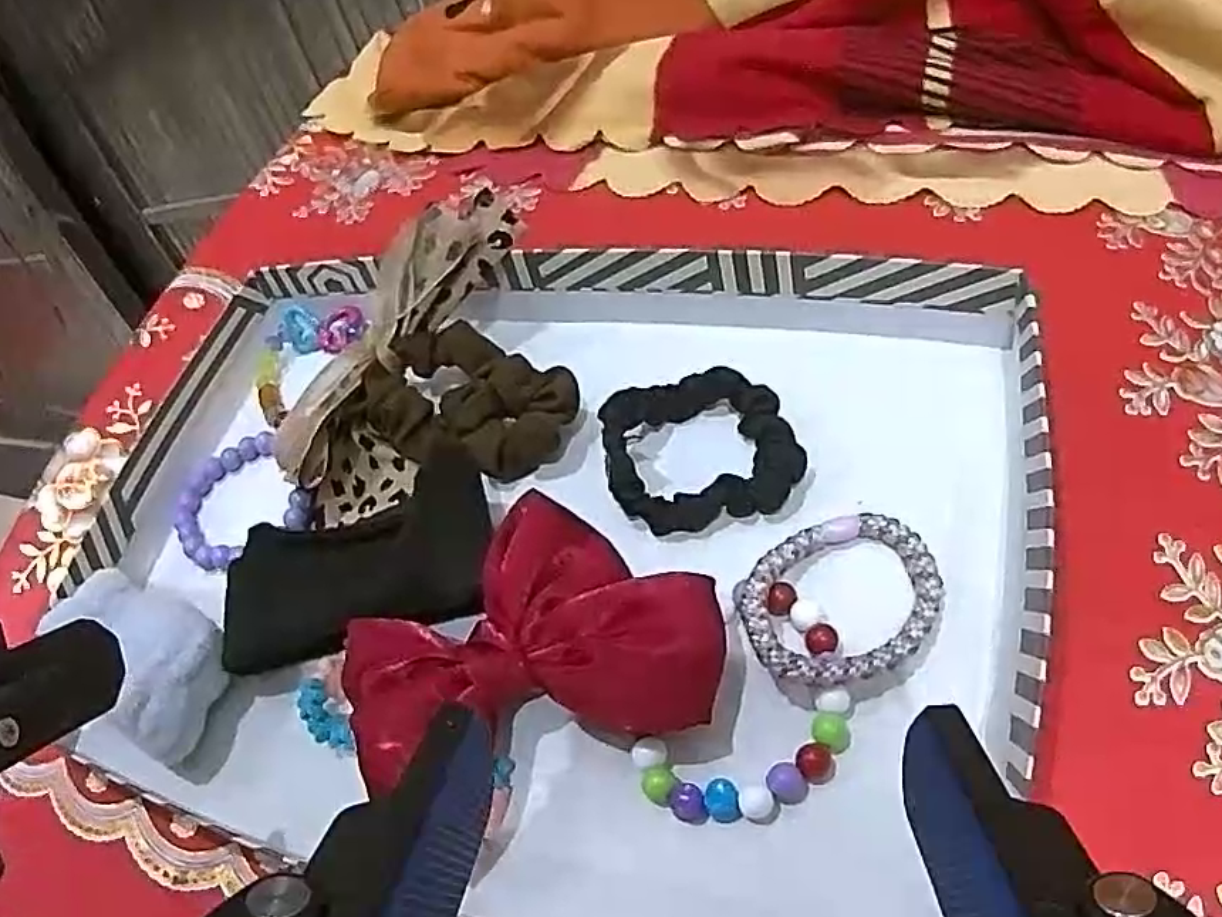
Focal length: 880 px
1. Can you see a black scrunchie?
Yep
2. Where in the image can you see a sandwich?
The camera can't see the sandwich from here.
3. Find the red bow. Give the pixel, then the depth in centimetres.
(564, 619), 23.6 cm
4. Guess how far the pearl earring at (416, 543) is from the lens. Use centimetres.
The camera can't see the pearl earring from here.
